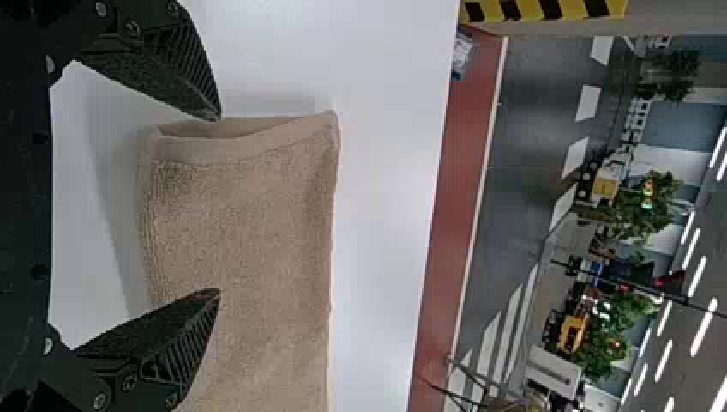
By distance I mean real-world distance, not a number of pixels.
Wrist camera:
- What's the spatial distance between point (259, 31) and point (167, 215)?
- 0.4 feet or so.
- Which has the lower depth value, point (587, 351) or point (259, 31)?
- Point (259, 31), I think.
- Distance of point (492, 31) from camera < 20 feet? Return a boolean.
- True
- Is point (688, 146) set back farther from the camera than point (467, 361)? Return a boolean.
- True
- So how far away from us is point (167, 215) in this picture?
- Maybe 0.7 feet.
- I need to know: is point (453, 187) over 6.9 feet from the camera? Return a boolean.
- True
